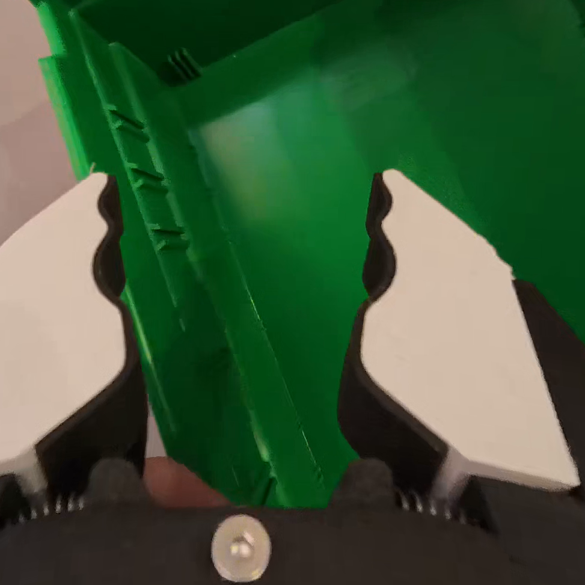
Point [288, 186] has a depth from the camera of 0.229m.
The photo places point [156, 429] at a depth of 0.250m.
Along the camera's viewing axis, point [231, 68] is 0.227m out.
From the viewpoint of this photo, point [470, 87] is 0.216m away.
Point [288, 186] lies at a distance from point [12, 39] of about 0.181m.
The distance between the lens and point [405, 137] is 0.221m.
